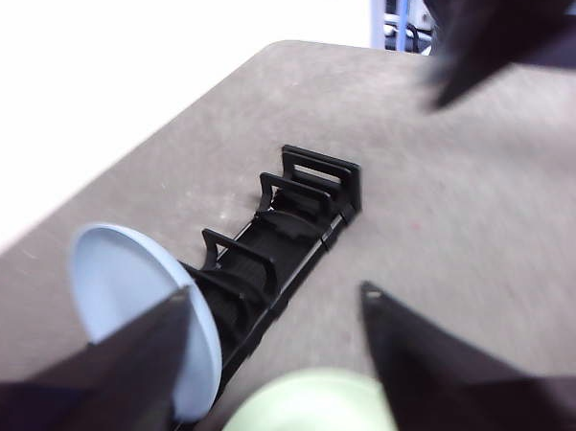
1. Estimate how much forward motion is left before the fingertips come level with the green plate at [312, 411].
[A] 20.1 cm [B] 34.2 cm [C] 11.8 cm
A
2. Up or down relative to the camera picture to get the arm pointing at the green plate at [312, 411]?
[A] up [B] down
B
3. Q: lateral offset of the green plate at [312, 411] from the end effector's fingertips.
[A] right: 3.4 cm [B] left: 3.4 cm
A
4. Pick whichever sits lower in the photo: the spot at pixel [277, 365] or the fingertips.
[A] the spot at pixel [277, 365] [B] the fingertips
A
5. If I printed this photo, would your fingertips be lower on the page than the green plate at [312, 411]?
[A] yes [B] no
B
